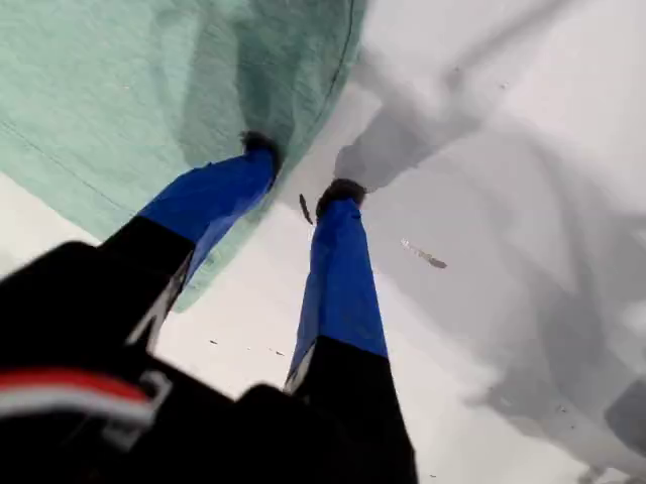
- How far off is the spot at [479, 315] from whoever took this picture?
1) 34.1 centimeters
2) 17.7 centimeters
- 2
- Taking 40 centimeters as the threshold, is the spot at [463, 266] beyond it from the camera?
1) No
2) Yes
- 1
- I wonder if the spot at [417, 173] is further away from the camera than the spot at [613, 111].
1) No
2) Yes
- 2
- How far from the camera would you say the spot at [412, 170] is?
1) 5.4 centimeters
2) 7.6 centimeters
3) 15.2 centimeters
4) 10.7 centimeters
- 3
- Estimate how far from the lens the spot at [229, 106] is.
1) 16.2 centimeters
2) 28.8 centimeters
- 1
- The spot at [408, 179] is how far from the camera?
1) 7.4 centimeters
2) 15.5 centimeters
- 2
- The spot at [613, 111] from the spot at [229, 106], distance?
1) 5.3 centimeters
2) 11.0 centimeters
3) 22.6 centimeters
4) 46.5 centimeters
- 2
